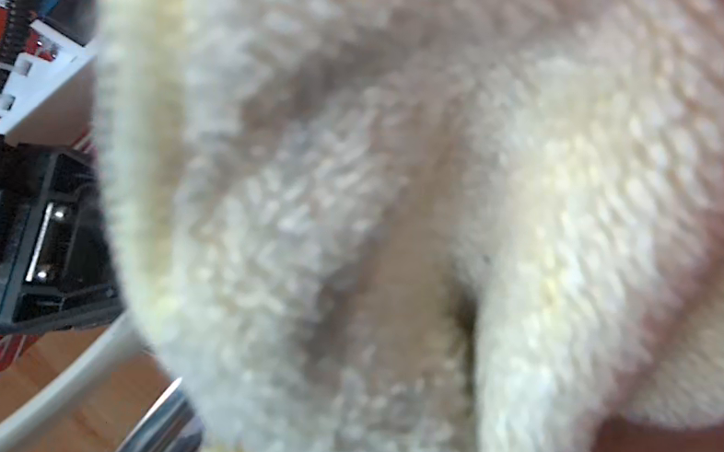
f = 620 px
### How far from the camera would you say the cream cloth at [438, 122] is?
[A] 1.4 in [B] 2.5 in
[B] 2.5 in

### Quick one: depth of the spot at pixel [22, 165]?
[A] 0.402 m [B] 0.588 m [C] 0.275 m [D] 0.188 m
[C] 0.275 m

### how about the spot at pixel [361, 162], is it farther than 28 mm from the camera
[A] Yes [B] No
[A] Yes

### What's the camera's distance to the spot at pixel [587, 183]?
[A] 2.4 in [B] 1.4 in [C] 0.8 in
[A] 2.4 in

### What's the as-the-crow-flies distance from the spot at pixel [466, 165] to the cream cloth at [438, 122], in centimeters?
0.6 cm

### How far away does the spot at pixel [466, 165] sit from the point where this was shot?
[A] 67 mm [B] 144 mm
[A] 67 mm

